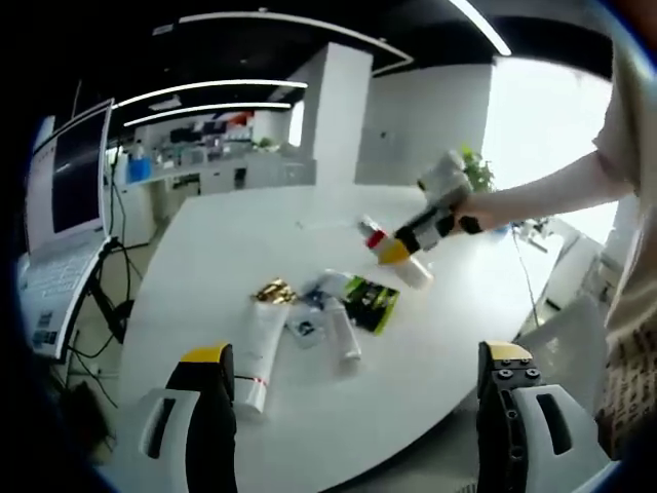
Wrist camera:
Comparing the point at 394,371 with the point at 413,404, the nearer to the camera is the point at 413,404.
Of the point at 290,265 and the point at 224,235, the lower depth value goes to the point at 290,265.
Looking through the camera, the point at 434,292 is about 0.406 metres away.
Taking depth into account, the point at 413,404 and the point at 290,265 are 0.344 metres apart.
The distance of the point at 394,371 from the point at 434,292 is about 0.209 metres.
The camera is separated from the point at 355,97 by 2.407 metres.
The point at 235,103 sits 3.629 metres from the camera.
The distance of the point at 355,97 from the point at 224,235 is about 2.825 metres.
